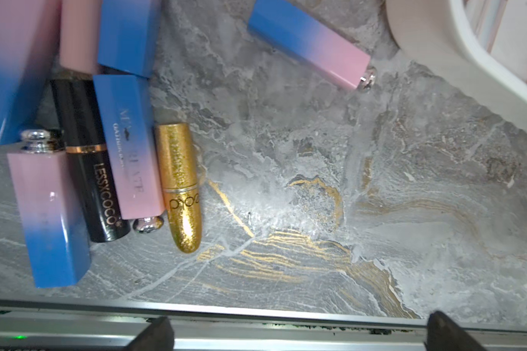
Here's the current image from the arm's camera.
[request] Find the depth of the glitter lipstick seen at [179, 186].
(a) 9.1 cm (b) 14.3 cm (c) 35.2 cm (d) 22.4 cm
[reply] (b)
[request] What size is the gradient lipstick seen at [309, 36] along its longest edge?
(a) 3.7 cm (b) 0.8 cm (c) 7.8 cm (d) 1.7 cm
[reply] (c)
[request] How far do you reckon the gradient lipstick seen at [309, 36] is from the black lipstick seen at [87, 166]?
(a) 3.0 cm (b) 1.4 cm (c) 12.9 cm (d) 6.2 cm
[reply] (c)
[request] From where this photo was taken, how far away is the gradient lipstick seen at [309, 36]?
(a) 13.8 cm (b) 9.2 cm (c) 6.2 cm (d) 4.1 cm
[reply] (a)
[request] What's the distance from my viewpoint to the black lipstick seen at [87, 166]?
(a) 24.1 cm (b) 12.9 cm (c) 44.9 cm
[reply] (b)
